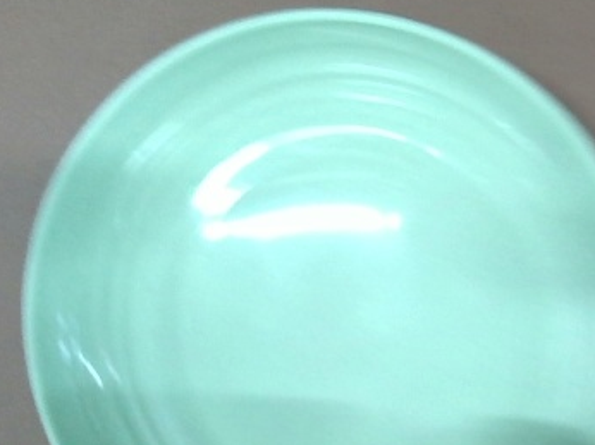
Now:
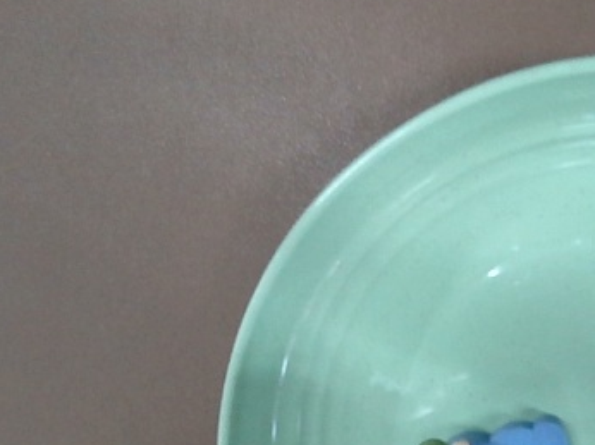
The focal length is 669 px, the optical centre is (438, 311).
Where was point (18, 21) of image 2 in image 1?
out of view
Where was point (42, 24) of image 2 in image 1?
out of view
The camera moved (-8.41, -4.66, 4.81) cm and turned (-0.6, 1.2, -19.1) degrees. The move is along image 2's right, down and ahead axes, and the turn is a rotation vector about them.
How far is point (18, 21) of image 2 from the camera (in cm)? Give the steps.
In image 1: out of view, so can't triangulate
Depth: about 19.3 cm
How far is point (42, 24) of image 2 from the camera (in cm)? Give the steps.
In image 1: out of view, so can't triangulate
Depth: about 19.2 cm
